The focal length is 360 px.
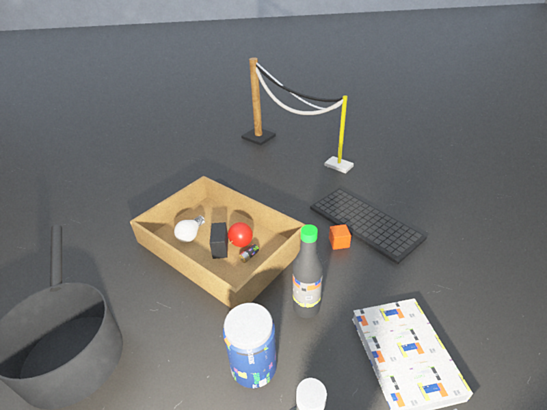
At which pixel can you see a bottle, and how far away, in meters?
[307,275], 0.693 meters

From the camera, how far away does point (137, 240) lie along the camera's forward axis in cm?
98.1

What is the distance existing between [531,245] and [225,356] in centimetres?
81.0

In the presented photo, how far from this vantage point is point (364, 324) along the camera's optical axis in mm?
728

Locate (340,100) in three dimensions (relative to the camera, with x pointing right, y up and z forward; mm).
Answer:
(206, 321, 1100)

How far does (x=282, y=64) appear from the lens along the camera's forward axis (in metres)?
2.133

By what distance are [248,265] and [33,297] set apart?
455 mm

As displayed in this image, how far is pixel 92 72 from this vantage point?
2142 millimetres

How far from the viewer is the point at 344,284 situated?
847 mm

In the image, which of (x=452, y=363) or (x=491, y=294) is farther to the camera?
(x=491, y=294)

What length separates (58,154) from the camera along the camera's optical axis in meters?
1.382

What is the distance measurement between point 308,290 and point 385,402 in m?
0.235

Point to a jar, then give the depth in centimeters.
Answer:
[251, 344], 57.8 centimeters

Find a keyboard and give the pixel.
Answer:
(369, 225)

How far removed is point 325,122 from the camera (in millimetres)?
1513

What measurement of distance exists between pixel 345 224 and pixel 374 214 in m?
0.093

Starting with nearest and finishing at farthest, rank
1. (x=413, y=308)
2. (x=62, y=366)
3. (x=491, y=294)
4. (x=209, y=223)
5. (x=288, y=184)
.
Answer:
1. (x=62, y=366)
2. (x=413, y=308)
3. (x=491, y=294)
4. (x=209, y=223)
5. (x=288, y=184)

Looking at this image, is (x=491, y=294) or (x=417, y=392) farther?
(x=491, y=294)

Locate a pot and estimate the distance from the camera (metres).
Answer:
[58,339], 0.756 metres

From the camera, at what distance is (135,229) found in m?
0.945

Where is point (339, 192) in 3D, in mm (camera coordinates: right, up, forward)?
(202, 39, 1101)
